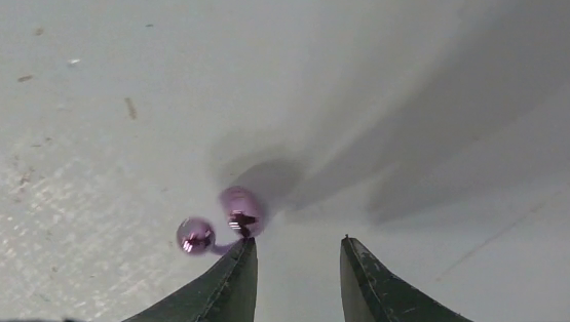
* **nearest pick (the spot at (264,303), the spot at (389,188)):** the spot at (389,188)
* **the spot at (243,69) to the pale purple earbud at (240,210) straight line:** 2.0 inches
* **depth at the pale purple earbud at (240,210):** 6.3 inches
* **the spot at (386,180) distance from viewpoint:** 5.8 inches
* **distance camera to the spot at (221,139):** 5.9 inches
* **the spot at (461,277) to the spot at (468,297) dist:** 0.4 inches
